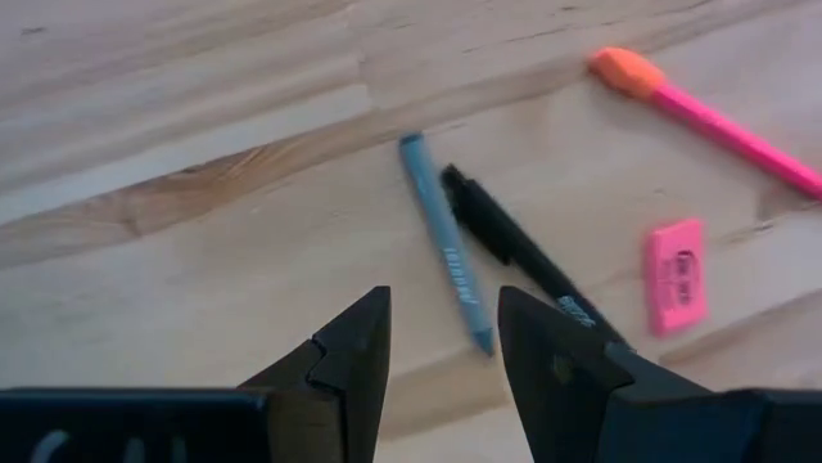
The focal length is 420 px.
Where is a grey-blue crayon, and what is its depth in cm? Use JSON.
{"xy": [445, 247], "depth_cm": 14.7}
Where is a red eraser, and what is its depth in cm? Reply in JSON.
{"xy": [674, 273], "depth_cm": 17.0}
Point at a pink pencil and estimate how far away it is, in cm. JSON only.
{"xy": [719, 118], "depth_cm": 15.7}
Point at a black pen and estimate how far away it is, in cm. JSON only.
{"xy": [524, 261], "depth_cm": 15.4}
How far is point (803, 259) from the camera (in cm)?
18.7
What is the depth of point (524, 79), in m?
0.142
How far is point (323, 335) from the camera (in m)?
0.076
